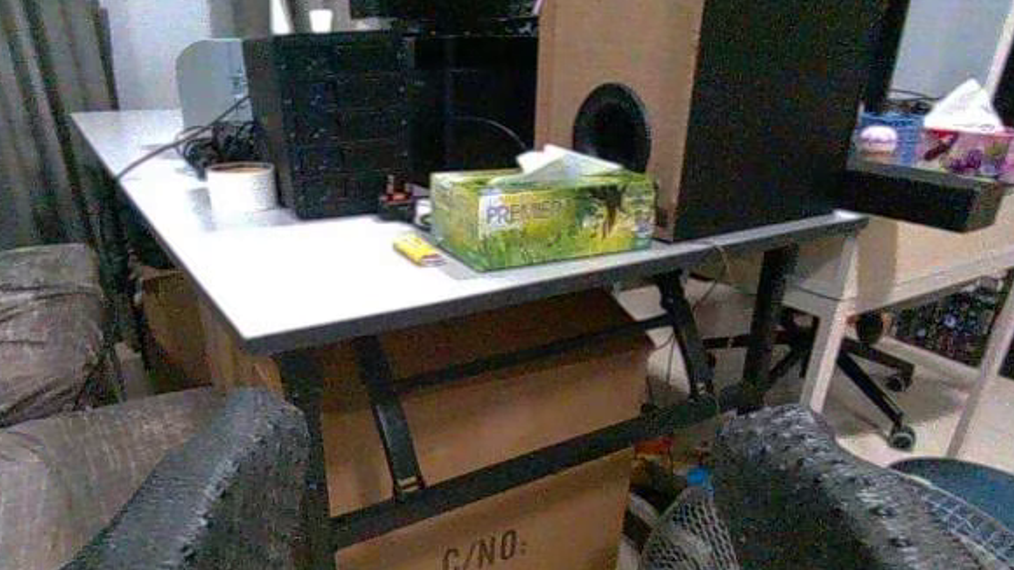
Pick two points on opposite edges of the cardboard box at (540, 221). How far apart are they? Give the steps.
Actual size ≈ 21.7 cm
Opposite edges: (432, 221), (652, 221)
Size in pixels = 652 - 432 = 220 px
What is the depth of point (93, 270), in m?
1.588
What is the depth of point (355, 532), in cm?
69.6
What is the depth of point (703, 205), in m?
0.725
